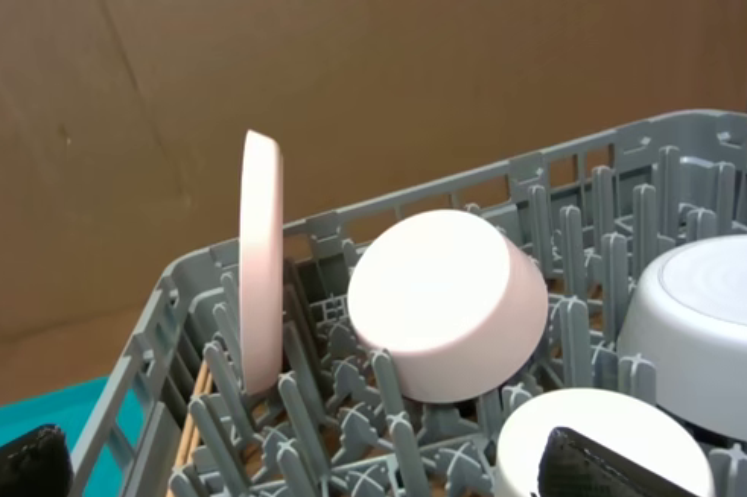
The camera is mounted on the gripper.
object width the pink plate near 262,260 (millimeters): 23
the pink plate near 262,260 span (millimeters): 159
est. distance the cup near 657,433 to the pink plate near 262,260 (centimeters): 18.4
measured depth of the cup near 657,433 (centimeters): 14.9
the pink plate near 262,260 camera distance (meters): 0.267
